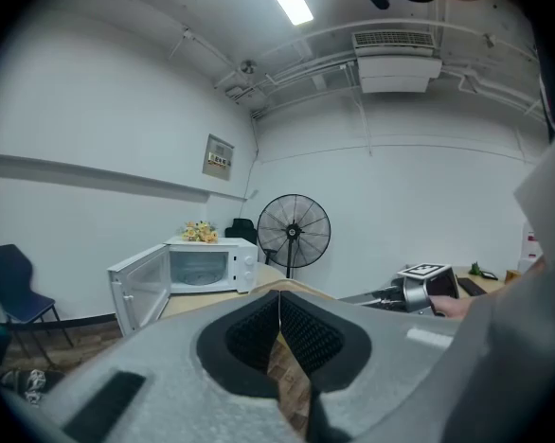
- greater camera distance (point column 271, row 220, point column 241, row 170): Point column 241, row 170.
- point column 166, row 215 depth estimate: 1.41 metres.
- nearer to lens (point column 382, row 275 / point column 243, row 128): Point column 382, row 275.
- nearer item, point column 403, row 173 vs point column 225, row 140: Point column 403, row 173.
